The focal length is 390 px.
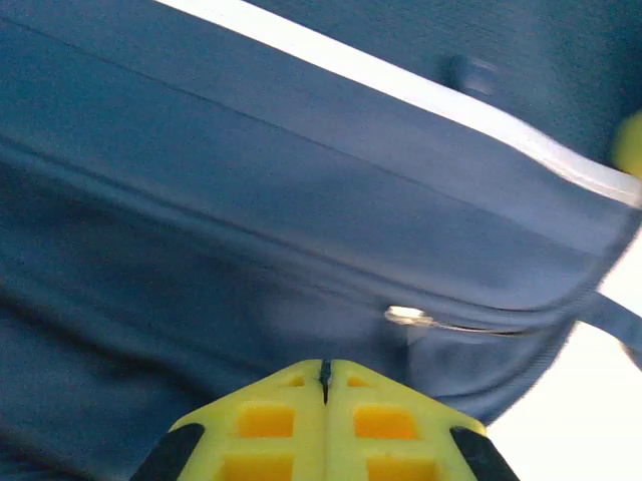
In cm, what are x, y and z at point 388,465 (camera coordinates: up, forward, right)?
(-3.4, 5.8, 1.0)

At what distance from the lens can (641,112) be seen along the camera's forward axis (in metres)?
0.114

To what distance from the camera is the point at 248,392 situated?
74 mm

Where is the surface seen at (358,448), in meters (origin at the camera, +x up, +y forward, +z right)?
(-0.031, 0.057, 0.006)

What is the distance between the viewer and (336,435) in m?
0.060

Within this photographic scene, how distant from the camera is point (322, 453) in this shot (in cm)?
5.6

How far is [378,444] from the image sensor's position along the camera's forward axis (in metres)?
0.058

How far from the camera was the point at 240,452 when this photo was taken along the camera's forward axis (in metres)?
0.058

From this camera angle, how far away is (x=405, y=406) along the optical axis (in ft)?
0.228

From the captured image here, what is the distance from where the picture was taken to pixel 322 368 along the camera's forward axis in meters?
0.085

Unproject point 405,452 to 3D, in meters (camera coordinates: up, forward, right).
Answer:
(-0.031, 0.057, 0.012)

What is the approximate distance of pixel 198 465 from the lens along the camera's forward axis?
5.4cm
